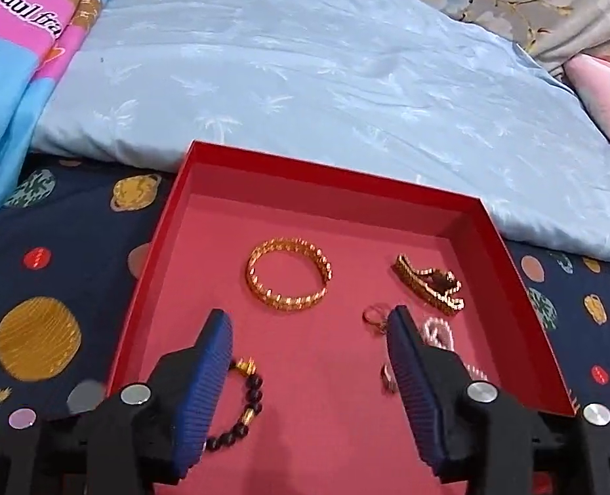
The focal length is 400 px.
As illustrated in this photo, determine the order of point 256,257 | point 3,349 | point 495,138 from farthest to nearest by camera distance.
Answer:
point 495,138
point 256,257
point 3,349

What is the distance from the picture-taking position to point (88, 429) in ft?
0.233

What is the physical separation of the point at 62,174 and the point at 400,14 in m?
0.846

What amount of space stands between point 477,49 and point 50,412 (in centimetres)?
103.0

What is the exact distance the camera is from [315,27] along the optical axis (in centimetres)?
63.0

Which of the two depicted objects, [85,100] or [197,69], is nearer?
[85,100]

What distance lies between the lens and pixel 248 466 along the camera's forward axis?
17.9 centimetres

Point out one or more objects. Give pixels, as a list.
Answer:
- bead bracelet (241, 405)
- pearl strand (441, 332)

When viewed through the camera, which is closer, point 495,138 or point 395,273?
point 395,273

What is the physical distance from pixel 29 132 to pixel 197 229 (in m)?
0.169

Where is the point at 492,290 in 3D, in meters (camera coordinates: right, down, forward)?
(0.141, 0.035, 0.281)

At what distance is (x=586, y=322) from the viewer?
314 millimetres

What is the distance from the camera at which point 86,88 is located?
1.022 feet

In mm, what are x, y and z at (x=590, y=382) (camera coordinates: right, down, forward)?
(236, 119, 262)

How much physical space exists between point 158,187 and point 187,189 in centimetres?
3.4

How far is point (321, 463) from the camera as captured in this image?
189mm

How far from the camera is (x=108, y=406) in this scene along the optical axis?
0.235ft

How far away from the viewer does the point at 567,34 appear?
84.6cm
